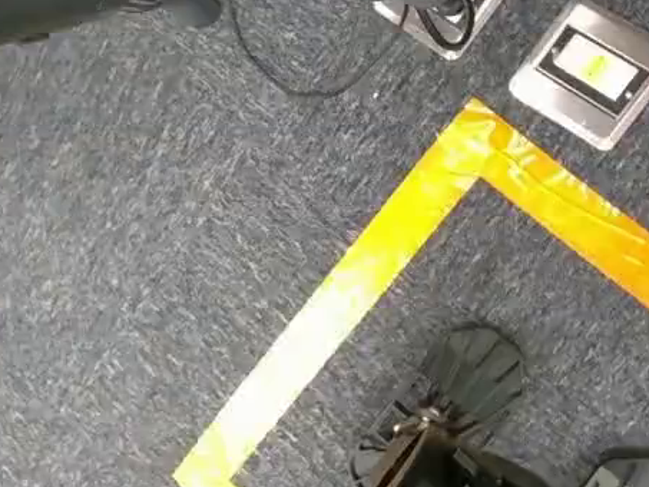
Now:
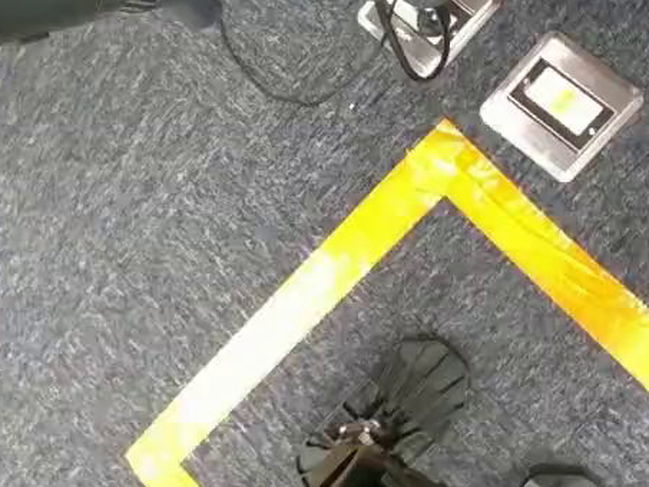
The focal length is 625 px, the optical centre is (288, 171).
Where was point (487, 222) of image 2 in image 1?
[528, 200]
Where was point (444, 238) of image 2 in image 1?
[484, 220]
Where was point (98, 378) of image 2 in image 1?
[139, 398]
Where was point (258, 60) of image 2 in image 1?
[276, 58]
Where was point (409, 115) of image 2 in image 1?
[435, 98]
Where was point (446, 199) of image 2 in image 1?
[482, 180]
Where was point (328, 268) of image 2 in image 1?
[366, 263]
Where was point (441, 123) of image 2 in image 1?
[470, 103]
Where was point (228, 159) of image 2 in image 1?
[254, 161]
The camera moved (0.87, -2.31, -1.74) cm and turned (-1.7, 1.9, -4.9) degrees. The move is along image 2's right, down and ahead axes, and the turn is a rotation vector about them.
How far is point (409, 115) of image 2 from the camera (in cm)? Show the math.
Match in image 1: (435, 98)
Lens distortion: small
With the camera's turn undone = (435, 98) rotated by (1.7, -1.9, 4.9) degrees = (420, 92)
Parallax in y = 92 − 115 = -23 px
Pixels from centre = 92 − 171 = -79 px
Depth = (focal length × move down − pixels from centre × move ahead) / parallax = (625 × (-2.31) − (-79) × (-1.74)) / (-23) = (-1443.75 − 137.46) / (-23) = -1581.21 / (-23) = 68.7 cm
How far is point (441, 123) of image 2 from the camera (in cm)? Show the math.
Match in image 1: (470, 103)
Lens distortion: small
With the camera's turn undone = (470, 103) rotated by (1.7, -1.9, 4.9) degrees = (454, 100)
Parallax in y = 100 − 123 = -23 px
Pixels from centre = 100 − 171 = -71 px
Depth = (focal length × move down − pixels from centre × move ahead) / parallax = (625 × (-2.31) − (-71) × (-1.74)) / (-23) = (-1443.75 − 123.54) / (-23) = -1567.29 / (-23) = 68.1 cm
